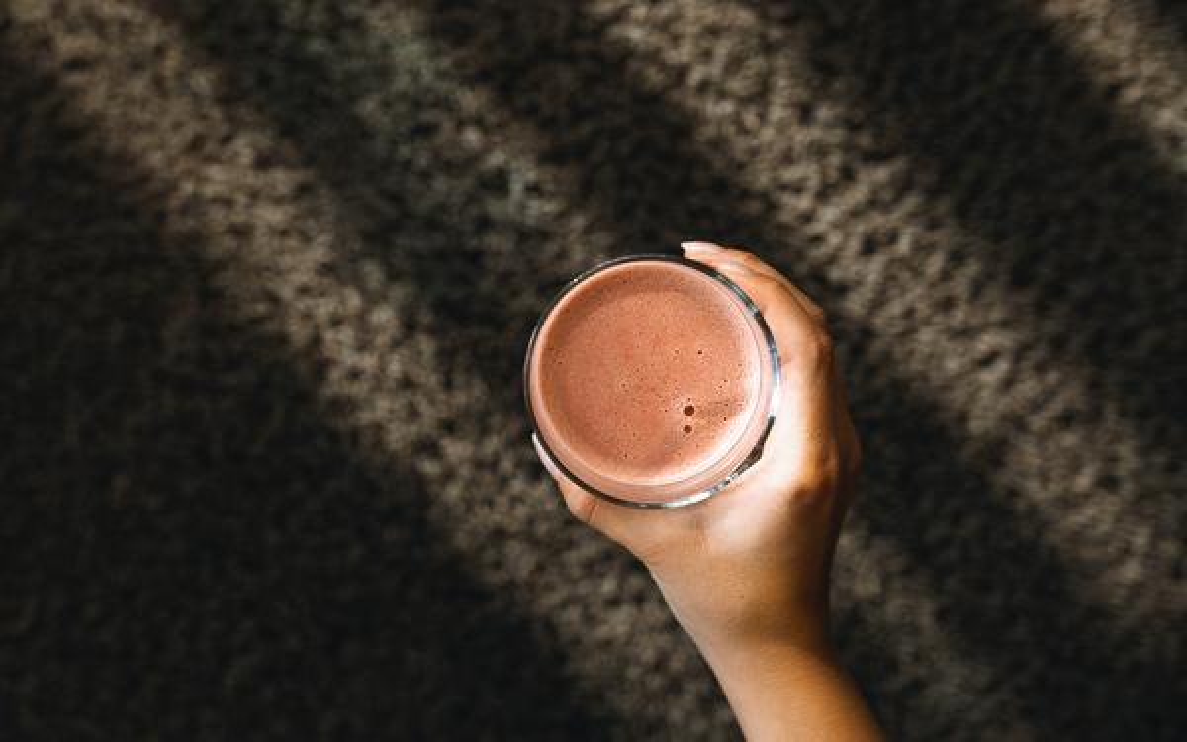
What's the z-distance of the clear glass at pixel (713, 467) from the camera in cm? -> 56.8 cm
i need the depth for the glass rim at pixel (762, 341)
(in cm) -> 56.6 cm
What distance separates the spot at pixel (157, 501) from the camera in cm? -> 71.4 cm
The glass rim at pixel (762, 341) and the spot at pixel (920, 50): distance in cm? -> 21.4 cm
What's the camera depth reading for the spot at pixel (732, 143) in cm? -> 71.8 cm
